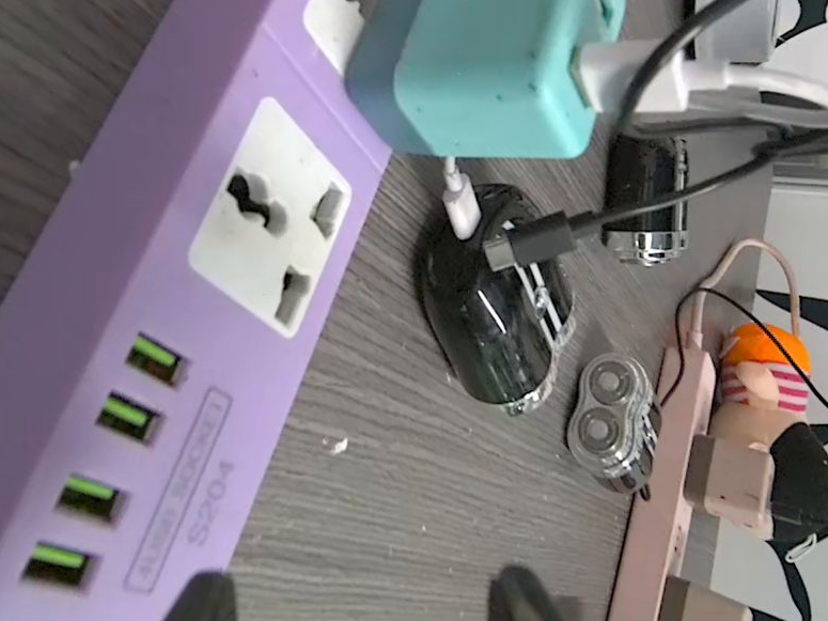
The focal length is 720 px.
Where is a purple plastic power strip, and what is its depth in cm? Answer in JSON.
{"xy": [107, 285], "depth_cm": 11.4}
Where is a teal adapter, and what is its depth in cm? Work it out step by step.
Location: (498, 0)
Endpoints: (359, 35), (615, 39)
Size in the image = √((615 - 359)² + (39 - 35)²) = 256 px
Physical size ≈ 5.1 cm
Depth = focal length · physical size / size in the image = 720 · 5.1 / 256 = 14.3 cm
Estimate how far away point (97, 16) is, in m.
0.137
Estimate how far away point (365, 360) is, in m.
0.218
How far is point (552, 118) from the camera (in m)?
0.128
